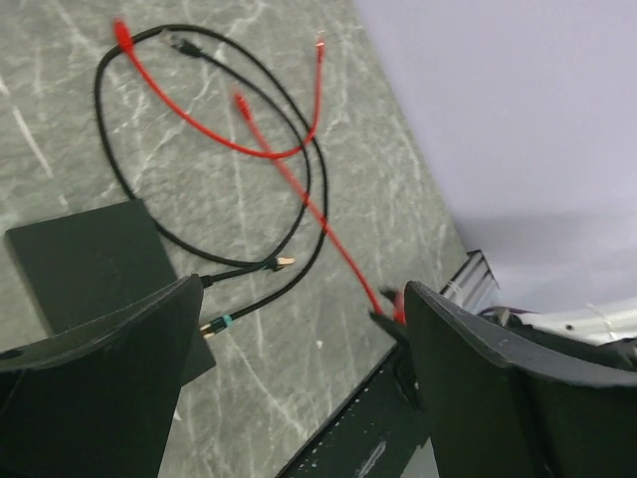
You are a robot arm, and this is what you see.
depth order the point at column 400, row 409 vs the point at column 557, row 159 - farther:
The point at column 557, row 159.
camera range gap the point at column 344, row 293 over the point at column 106, row 75:
13.7 cm.
camera-nearest of the point at column 89, row 268 and the point at column 116, row 142:
The point at column 89, row 268.
the point at column 116, row 142 to the point at column 557, row 159 straight line:
65.5 cm.
the point at column 160, row 61 camera depth:
40.9 cm.
spatial distance the point at column 160, row 61 to the point at column 400, row 409:
50.4 cm.
